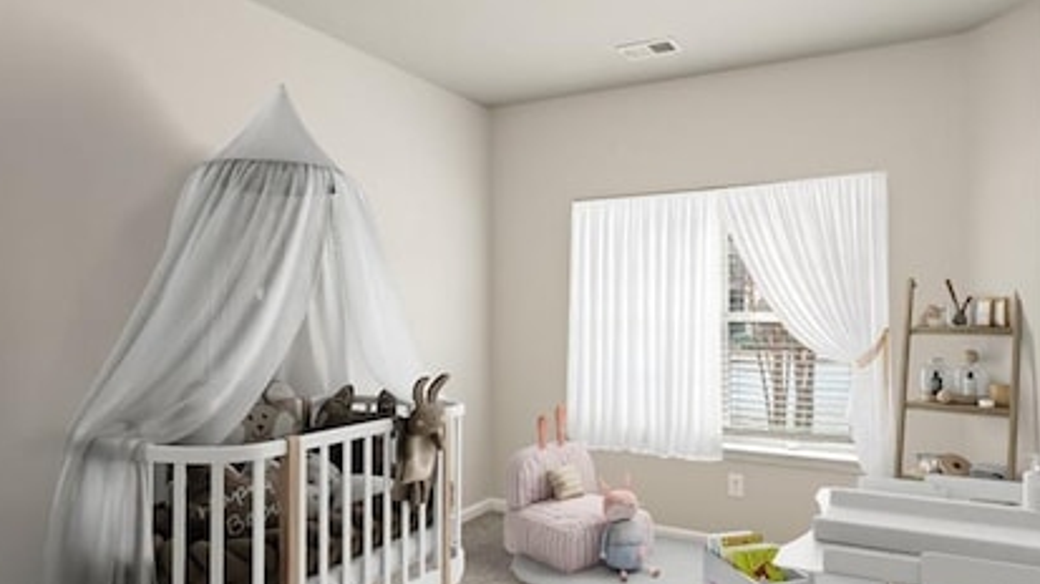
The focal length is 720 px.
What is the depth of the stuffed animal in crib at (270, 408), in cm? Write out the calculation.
Edges: (241, 423), (306, 423)
True size ≈ 24.0 cm
Size in pixels = 306 − 241 = 65 px
Distance = focal length × true size / size in pixels = 720 × 24.0 / 65 = 265.8 cm
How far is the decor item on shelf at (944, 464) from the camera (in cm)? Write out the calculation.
Edges: (916, 464), (972, 465)
True size ≈ 25.2 cm
Size in pixels = √((972 − 916)² + (465 − 464)²) = 56 px
Distance = focal length × true size / size in pixels = 720 × 25.2 / 56 = 324.0 cm
